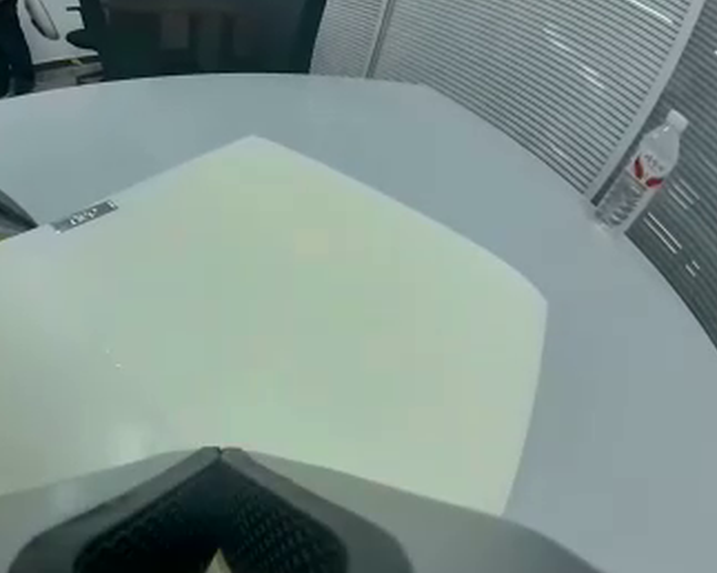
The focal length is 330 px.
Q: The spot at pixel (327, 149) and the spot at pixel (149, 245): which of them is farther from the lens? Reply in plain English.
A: Comparing the spot at pixel (327, 149) with the spot at pixel (149, 245), the object at greater depth is the spot at pixel (327, 149).
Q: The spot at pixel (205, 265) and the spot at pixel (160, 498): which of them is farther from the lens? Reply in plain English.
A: Comparing the spot at pixel (205, 265) with the spot at pixel (160, 498), the object at greater depth is the spot at pixel (205, 265).
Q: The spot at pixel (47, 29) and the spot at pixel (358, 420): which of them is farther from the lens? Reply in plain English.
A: Comparing the spot at pixel (47, 29) with the spot at pixel (358, 420), the object at greater depth is the spot at pixel (47, 29).
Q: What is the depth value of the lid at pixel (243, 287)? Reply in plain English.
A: Seen from the camera, the lid at pixel (243, 287) lies at a depth of 0.151 meters.
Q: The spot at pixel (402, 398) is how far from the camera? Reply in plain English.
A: Relative to the camera, the spot at pixel (402, 398) sits at a depth of 0.155 meters.
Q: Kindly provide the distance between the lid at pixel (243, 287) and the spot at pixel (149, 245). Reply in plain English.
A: The spot at pixel (149, 245) lies at a distance from the lid at pixel (243, 287) of about 0.054 meters.
